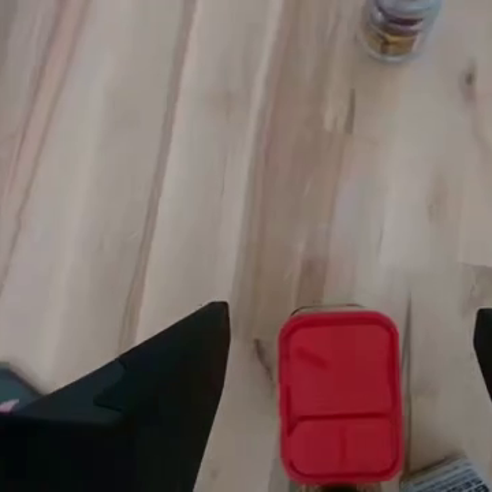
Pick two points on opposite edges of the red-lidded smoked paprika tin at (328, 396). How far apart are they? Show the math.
Real size ≈ 4.7 cm
Opposite edges: (279, 399), (400, 394)
Size in the image = √((400 − 279)² + (399 − 394)²) = 121 px
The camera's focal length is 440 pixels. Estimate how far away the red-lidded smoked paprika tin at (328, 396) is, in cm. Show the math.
Distance from the camera = focal length × real size / size in the image = 440 × 4.7 / 121 = 17.1 cm
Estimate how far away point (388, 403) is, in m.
0.171
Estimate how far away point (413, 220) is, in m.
0.259
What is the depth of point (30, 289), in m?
0.253
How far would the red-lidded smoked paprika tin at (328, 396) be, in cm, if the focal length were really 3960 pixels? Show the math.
Distance from the camera = focal length × real size / size in the image = 3960 × 4.7 / 121 = 153.8 cm
